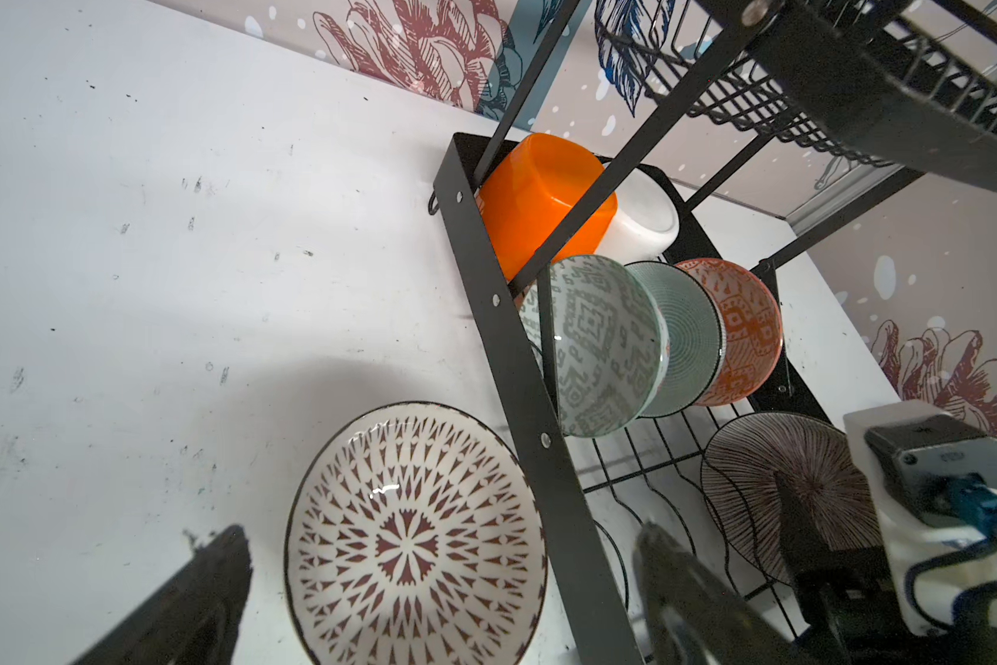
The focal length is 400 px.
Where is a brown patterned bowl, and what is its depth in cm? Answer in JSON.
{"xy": [416, 560], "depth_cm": 20.5}
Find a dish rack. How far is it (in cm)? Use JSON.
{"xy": [808, 65], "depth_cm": 13.0}
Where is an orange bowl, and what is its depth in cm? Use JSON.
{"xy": [745, 302], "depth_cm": 31.1}
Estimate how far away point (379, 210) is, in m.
0.37
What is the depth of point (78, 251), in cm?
25.6
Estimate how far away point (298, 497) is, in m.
0.17
